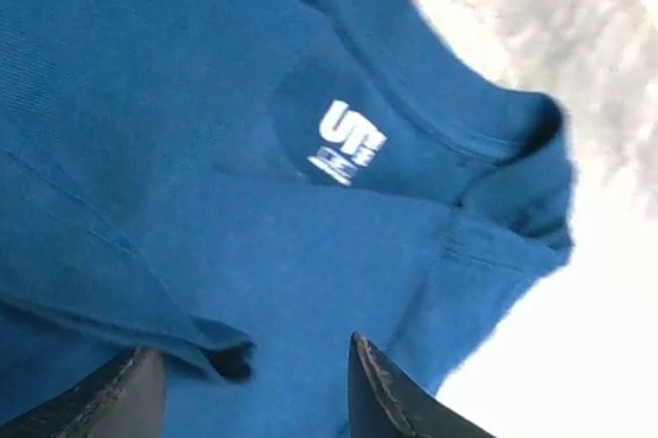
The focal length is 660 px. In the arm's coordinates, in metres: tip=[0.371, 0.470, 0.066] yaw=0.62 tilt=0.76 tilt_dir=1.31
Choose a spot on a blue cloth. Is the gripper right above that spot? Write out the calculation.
Blue cloth: at (59, 118)
Going straight down, the gripper lands at: (174, 292)
Gap right in the image: about -0.025 m
Gap up in the image: about 0.051 m
Image right, in the arm's axes = (cos(yaw), sin(yaw)) = (cos(0.62), sin(0.62)) = (0.814, 0.581)
Image up, in the arm's axes = (-sin(yaw), cos(yaw)) = (-0.581, 0.814)
Move = gap right * image right + gap up * image up = -0.025 * (0.814, 0.581) + 0.051 * (-0.581, 0.814) = (-0.050, 0.027) m
Goal = tip + move = (0.371, 0.470) + (-0.050, 0.027) = (0.321, 0.497) m
Distance to move = sqrt((-0.050)^2 + 0.027^2) = 0.057 m
Lined up (within 0.02 m)? 0.057 >= 0.02, so no
